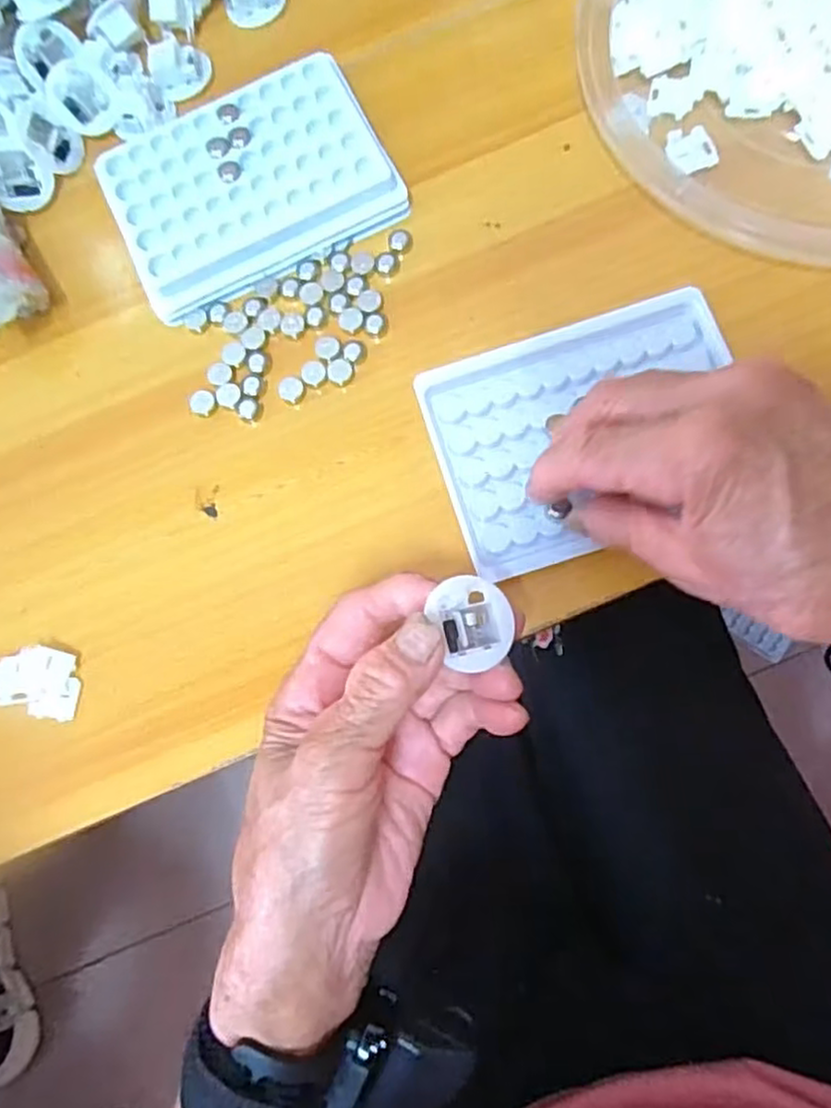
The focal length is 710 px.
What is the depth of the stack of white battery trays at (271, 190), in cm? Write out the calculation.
Edges: (124, 242), (373, 129)
Physical size: about 12.6 cm
Size in pixels = sqrt((373 - 124)^2 + (242 - 129)^2) = 273 px
Distance from the camera = focal length * physical size / size in pixels = 710 * 12.6 / 273 = 32.8 cm
